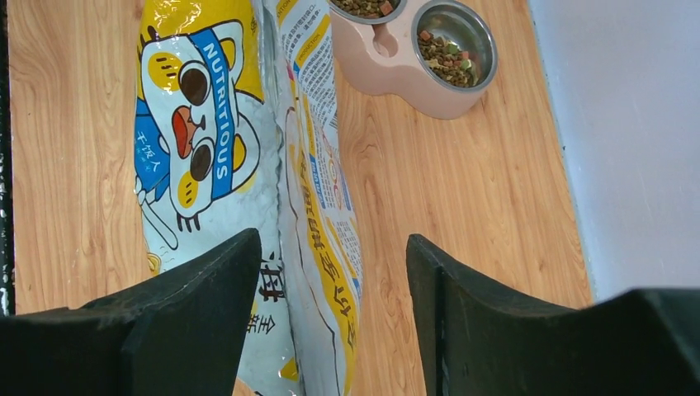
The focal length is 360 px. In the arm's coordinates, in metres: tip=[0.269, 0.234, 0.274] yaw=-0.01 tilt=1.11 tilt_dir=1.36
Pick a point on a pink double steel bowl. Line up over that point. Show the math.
Pink double steel bowl: at (385, 68)
Where the gripper would land: (319, 241)
Error right in the image ≈ 0.137 m
Error up in the image ≈ 0.224 m
Image right, in the arm's axes = (cos(yaw), sin(yaw)) = (cos(-0.01), sin(-0.01)) = (1.000, -0.010)
Image up, in the arm's axes = (-sin(yaw), cos(yaw)) = (0.010, 1.000)
Move = error right × image right + error up × image up = 0.137 × (1.000, -0.010) + 0.224 × (0.010, 1.000) = (0.139, 0.223) m
Goal = tip + move = (0.269, 0.234) + (0.139, 0.223) = (0.408, 0.457) m
Distance to move = √(0.139² + 0.223²) = 0.263 m
Lined up before moving (within 0.02 m)? 0.263 ≥ 0.02, so no
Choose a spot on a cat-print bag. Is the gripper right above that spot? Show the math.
Cat-print bag: at (205, 136)
Where the gripper would land: (319, 241)
Error right in the image ≈ -0.055 m
Error up in the image ≈ 0.064 m
Image right, in the arm's axes = (cos(yaw), sin(yaw)) = (cos(-0.01), sin(-0.01)) = (1.000, -0.010)
Image up, in the arm's axes = (-sin(yaw), cos(yaw)) = (0.010, 1.000)
Move = error right × image right + error up × image up = -0.055 × (1.000, -0.010) + 0.064 × (0.010, 1.000) = (-0.054, 0.065) m
Goal = tip + move = (0.269, 0.234) + (-0.054, 0.065) = (0.215, 0.299) m
Distance to move = √((-0.054)² + 0.065²) = 0.085 m
Lined up (within 0.02 m)? 0.085 ≥ 0.02, so no
